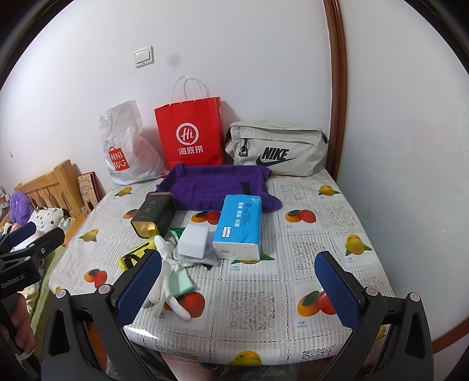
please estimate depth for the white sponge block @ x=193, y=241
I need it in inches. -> ~12.9 in
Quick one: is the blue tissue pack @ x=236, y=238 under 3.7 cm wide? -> no
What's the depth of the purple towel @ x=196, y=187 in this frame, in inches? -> ~23.4 in
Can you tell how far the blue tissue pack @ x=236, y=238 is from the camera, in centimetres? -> ~33.2 cm
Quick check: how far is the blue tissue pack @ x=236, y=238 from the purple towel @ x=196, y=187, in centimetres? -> ~31.7 cm
